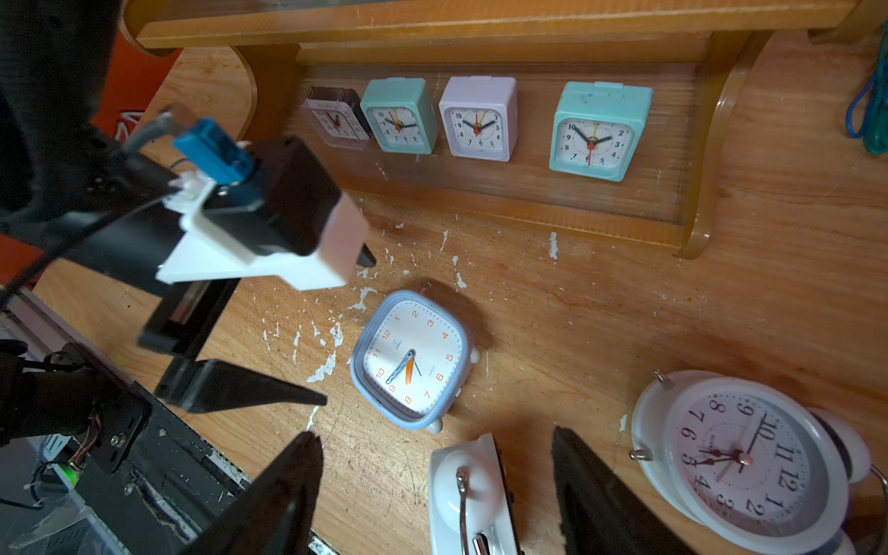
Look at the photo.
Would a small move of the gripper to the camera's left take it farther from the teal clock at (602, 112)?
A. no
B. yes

B

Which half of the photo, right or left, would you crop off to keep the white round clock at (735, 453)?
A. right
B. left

B

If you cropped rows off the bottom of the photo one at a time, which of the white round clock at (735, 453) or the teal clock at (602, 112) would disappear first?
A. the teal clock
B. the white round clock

B

